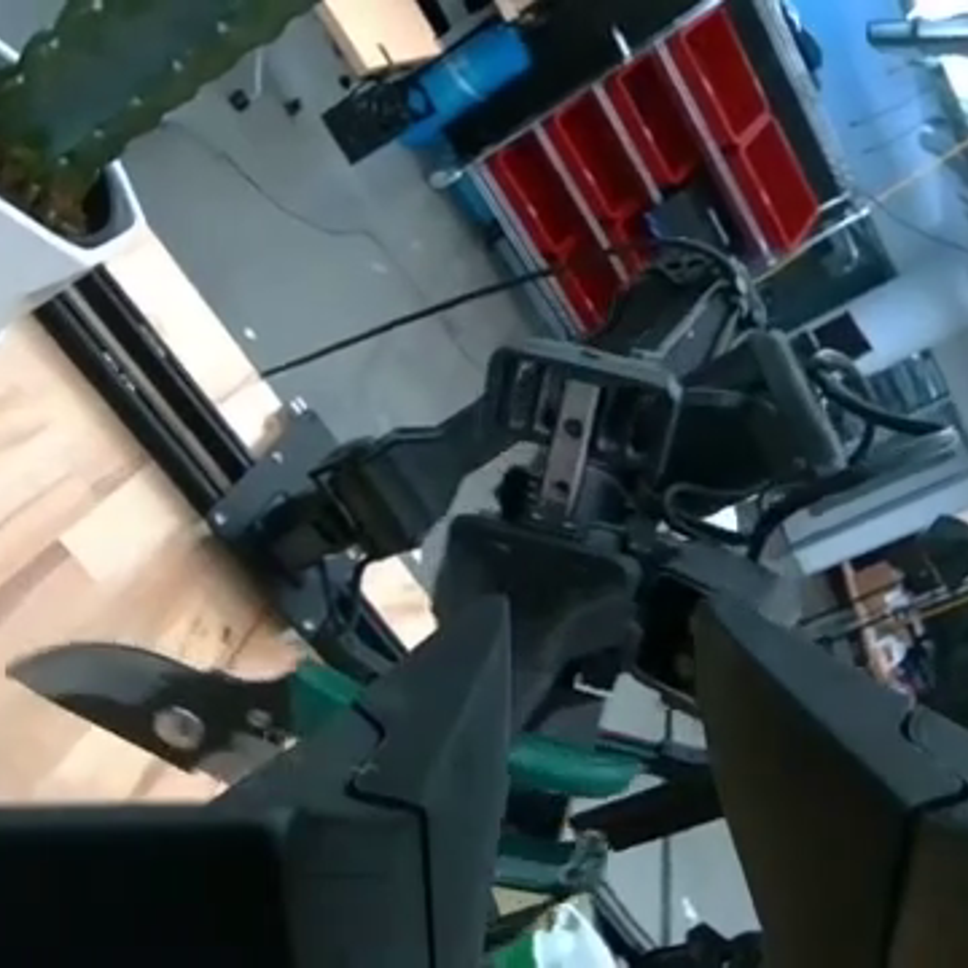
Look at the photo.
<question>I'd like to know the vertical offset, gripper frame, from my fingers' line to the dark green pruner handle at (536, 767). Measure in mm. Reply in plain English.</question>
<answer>Nudge it 96mm down.</answer>
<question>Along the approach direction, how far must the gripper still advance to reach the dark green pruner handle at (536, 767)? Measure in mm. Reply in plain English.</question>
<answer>Close to 100mm.</answer>
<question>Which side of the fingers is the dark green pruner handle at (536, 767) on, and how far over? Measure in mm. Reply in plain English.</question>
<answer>Roughly 8mm to the left for the dark green pruner handle at (536, 767).</answer>
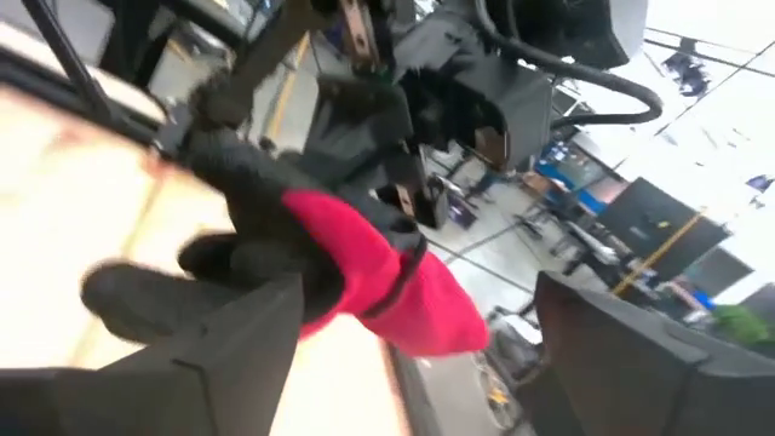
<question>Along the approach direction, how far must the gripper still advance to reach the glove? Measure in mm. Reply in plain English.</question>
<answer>Close to 45mm.</answer>
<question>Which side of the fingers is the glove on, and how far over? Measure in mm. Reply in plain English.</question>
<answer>Roughly 41mm to the left for the glove.</answer>
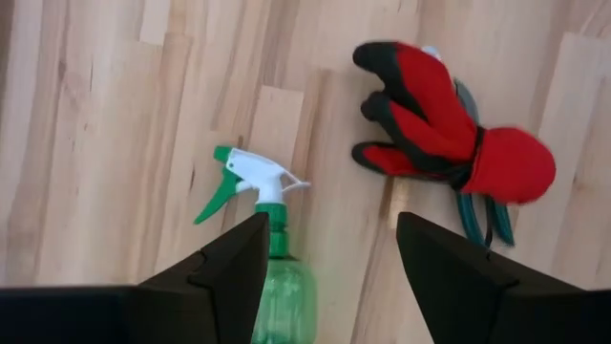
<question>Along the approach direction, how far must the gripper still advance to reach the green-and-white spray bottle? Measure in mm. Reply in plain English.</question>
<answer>Close to 87mm.</answer>
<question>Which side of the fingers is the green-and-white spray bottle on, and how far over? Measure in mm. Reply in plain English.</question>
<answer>Roughly 28mm to the left for the green-and-white spray bottle.</answer>
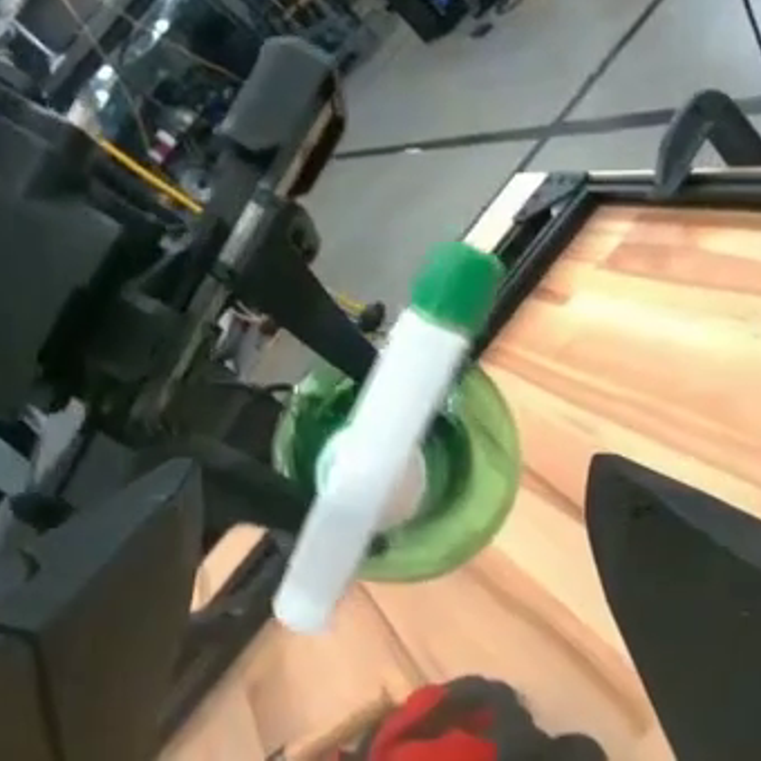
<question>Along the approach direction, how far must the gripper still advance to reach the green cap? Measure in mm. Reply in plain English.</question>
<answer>Close to 35mm.</answer>
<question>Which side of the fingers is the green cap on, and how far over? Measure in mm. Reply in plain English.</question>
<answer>Roughly 13mm to the right for the green cap.</answer>
